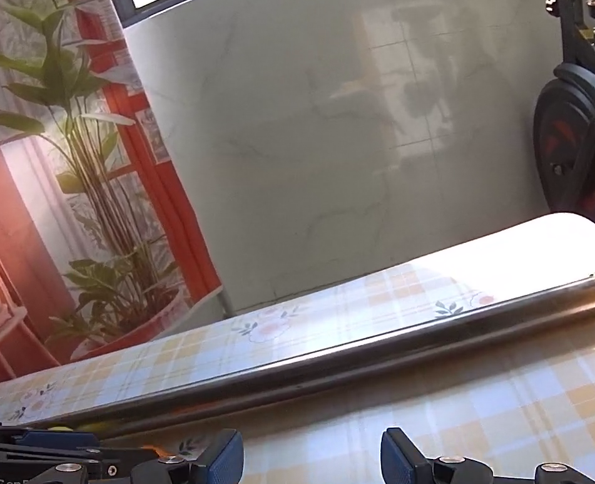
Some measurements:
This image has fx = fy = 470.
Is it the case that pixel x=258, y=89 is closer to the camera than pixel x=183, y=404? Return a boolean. false
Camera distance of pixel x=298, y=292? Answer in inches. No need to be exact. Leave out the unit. 60
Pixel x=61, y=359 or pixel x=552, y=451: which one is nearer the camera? pixel x=552, y=451
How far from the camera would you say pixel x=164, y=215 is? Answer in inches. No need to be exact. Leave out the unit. 46
